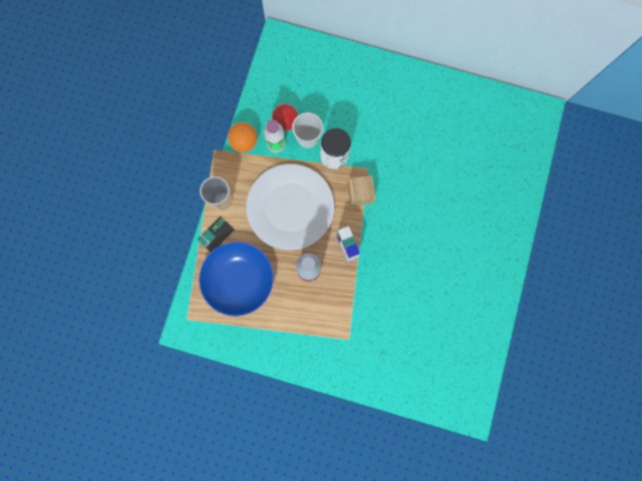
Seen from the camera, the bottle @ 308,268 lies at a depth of 1.2 m.
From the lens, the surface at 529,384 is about 2.0 m away.
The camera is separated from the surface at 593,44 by 1.2 m.
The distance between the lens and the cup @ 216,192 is 1.3 m.
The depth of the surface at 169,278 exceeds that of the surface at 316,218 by 0.7 m.
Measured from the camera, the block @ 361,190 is 1.3 m away.
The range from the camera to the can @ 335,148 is 1.3 m.
